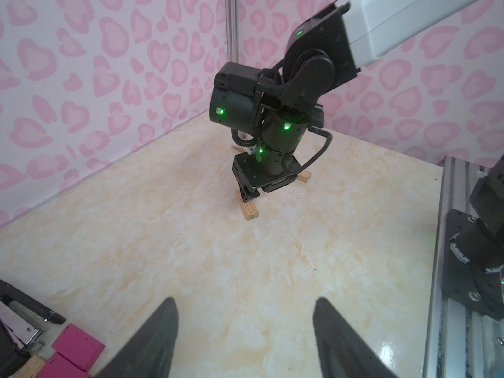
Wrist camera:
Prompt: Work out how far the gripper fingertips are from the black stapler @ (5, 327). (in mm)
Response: approx 400 millimetres

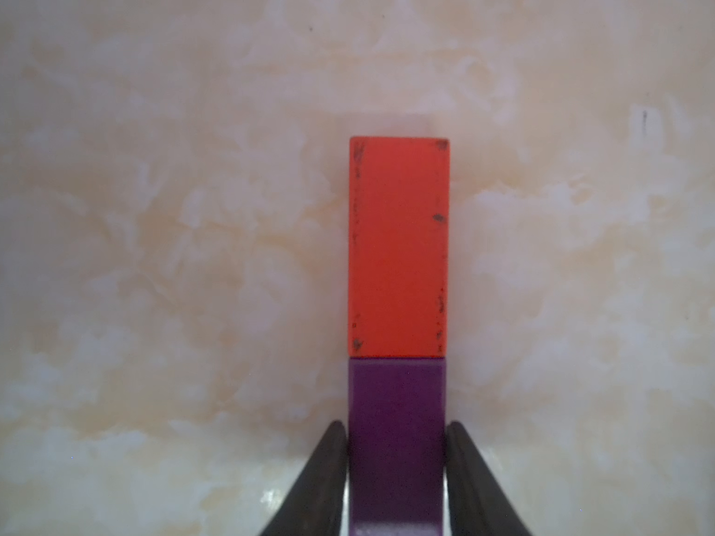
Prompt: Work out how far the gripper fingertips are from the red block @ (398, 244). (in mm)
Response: approx 55 millimetres

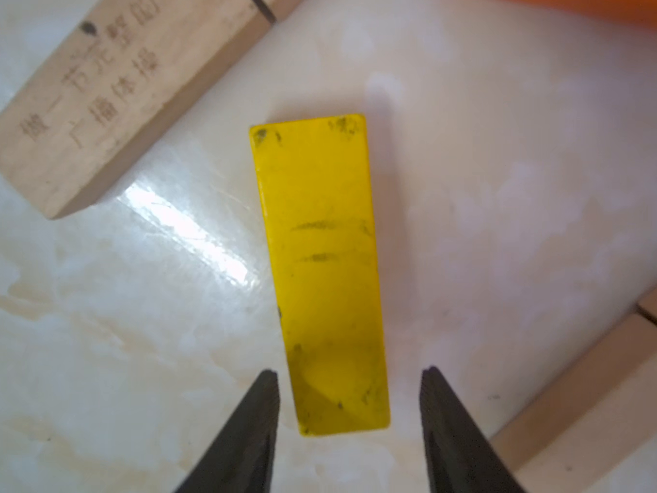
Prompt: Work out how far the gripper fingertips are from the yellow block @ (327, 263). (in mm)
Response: approx 37 millimetres

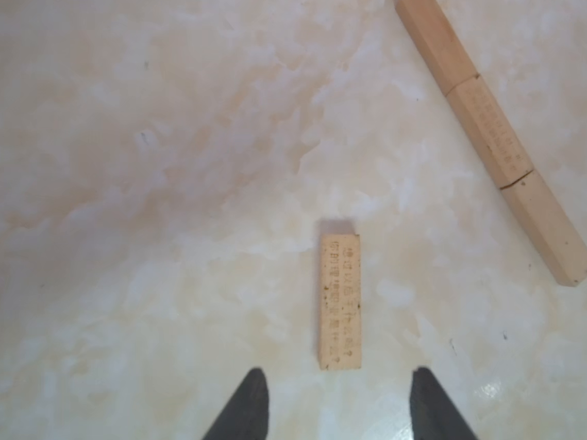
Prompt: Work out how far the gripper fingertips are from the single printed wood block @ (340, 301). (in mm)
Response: approx 119 millimetres

